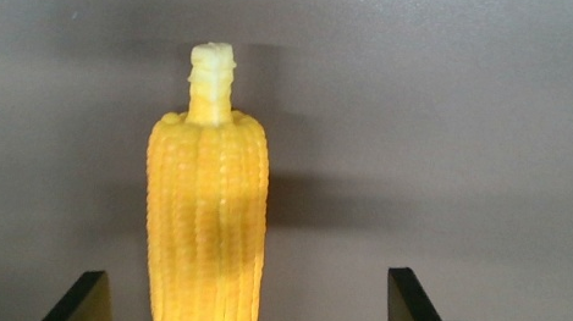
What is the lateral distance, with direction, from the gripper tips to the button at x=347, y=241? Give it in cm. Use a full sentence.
I can't tell, because I don't see any button.

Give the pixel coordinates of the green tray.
I can't spot any green tray.

